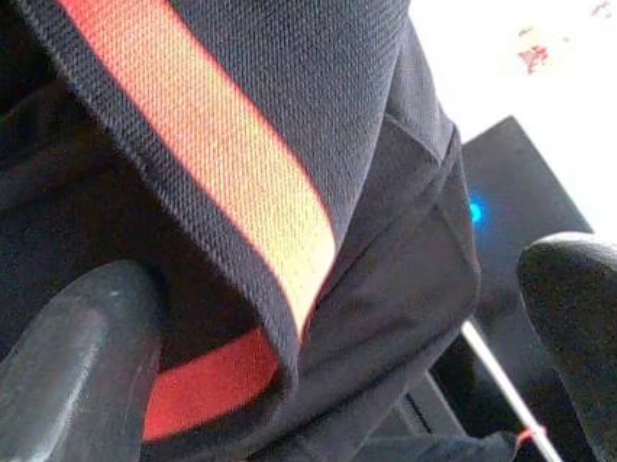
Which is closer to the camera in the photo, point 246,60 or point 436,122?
point 246,60

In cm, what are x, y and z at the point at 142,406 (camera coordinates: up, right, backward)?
(-2.4, -2.3, -7.8)

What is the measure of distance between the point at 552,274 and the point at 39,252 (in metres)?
0.095

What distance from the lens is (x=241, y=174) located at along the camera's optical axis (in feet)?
0.286

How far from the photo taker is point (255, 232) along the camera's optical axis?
3.48 inches

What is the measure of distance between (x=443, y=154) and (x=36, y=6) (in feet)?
0.481

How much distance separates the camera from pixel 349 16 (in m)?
0.095

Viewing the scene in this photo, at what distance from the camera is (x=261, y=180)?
0.089m

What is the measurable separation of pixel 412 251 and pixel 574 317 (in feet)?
0.430

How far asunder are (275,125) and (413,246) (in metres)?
0.139

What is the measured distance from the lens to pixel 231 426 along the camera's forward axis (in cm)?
10.4

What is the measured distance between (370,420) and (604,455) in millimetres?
174

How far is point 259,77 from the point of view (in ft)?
0.287

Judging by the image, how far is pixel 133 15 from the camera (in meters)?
0.079

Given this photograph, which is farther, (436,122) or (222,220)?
(436,122)

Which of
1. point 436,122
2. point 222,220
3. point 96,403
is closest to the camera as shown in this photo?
point 96,403

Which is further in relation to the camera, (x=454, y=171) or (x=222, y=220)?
(x=454, y=171)

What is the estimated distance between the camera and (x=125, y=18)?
78 millimetres

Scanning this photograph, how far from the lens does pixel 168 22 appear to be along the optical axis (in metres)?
0.080

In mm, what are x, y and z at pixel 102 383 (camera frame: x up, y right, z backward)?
(-17, -23, -62)

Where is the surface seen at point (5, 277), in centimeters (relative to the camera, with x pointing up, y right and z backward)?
(-0.9, -6.2, -11.3)

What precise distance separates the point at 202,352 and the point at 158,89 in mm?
48

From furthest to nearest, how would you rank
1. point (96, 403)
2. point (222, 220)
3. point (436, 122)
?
1. point (436, 122)
2. point (222, 220)
3. point (96, 403)
